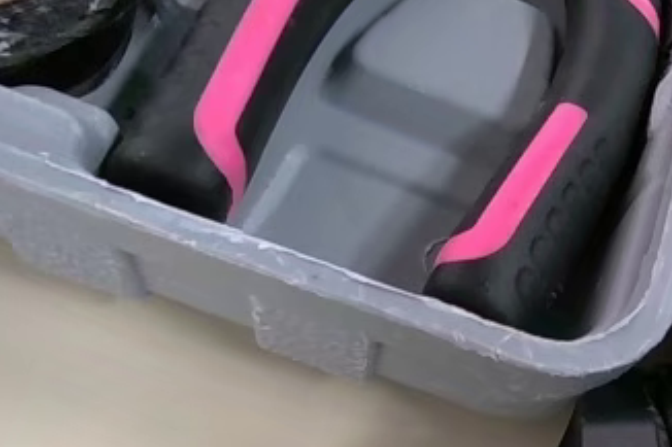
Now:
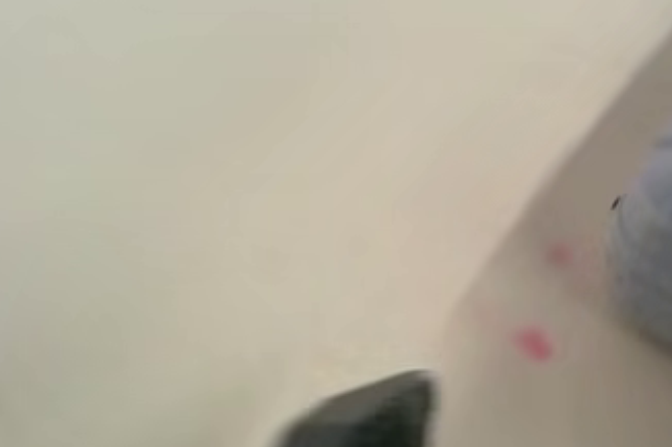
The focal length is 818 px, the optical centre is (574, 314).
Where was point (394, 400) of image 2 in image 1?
on the gripper
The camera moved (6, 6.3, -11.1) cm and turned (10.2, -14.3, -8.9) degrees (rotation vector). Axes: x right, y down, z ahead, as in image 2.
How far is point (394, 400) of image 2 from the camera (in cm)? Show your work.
Same point in image 1: it moves with the camera, so can't triangulate
Depth by eye: about 9.0 cm
